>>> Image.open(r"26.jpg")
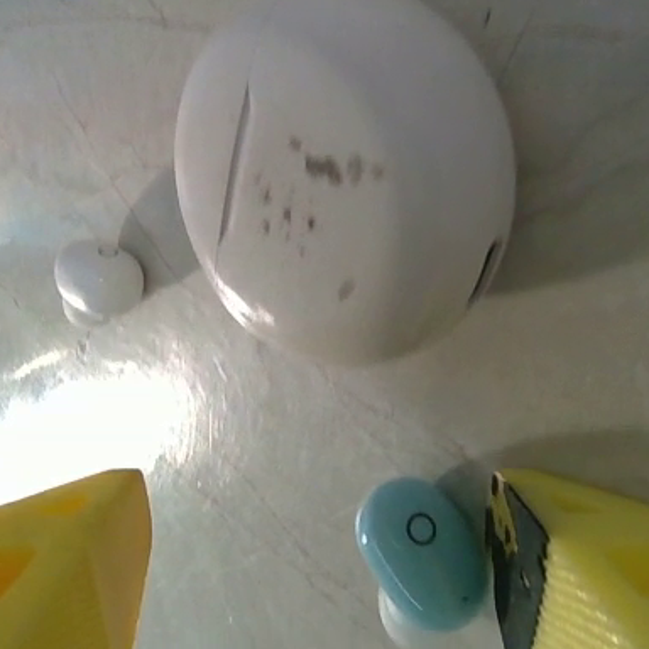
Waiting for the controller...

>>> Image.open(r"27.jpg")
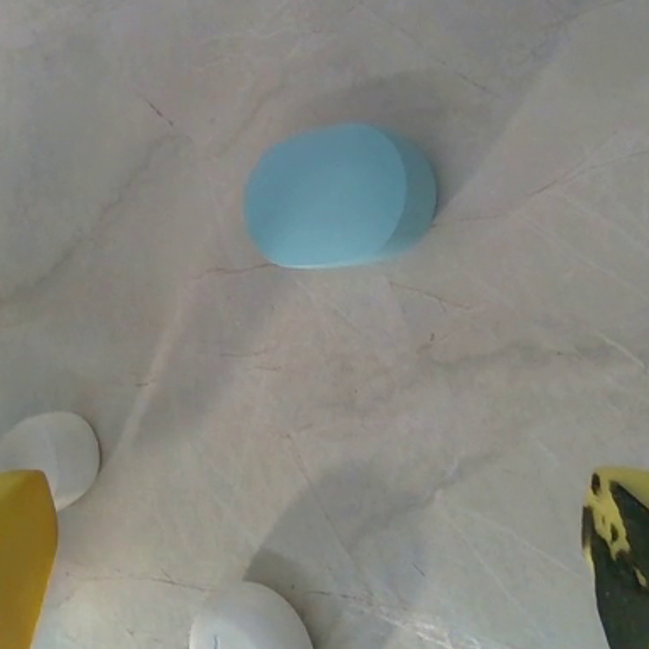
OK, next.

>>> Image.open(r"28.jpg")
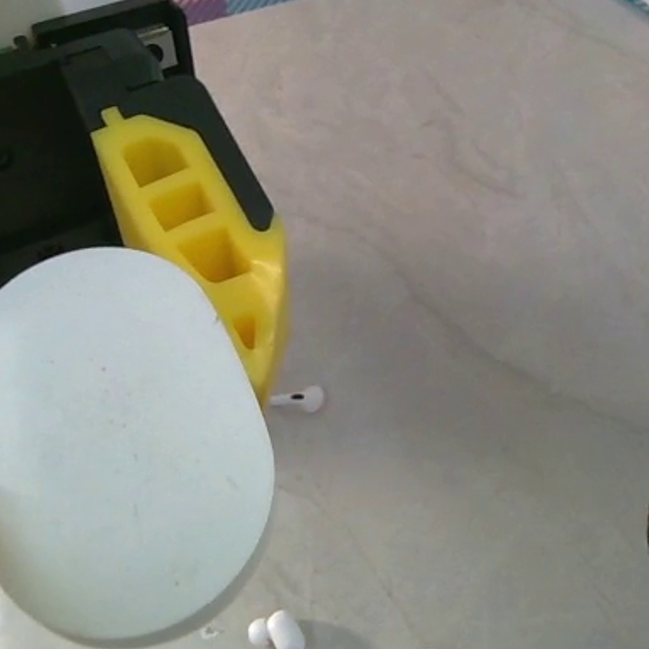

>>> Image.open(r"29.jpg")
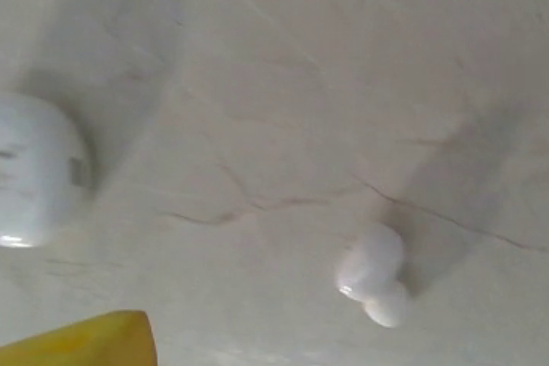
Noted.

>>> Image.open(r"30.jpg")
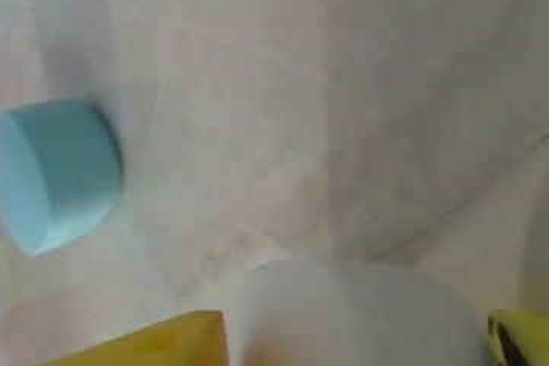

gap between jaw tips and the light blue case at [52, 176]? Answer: The distance separating the light blue case at [52, 176] from the fingertips is 11.0 cm.
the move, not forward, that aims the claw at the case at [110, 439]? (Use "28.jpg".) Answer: For the TCP to aim directly at the case at [110, 439], the required in-plane correction is 2.8 cm to the left and 1.1 cm up.
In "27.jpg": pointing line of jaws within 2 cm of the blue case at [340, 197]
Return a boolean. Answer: True
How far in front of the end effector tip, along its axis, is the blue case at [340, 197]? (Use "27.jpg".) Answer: Projected onto the approach axis, the distance from the fingertips to the blue case at [340, 197] comes to 10.9 cm.
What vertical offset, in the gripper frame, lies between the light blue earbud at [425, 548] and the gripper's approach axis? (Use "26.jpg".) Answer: In the tool frame, the up-or-down offset from the tool line to the light blue earbud at [425, 548] is 0.6 cm down.
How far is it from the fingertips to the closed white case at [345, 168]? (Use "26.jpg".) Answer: The closed white case at [345, 168] is located 4.9 cm from the end effector's fingertips.
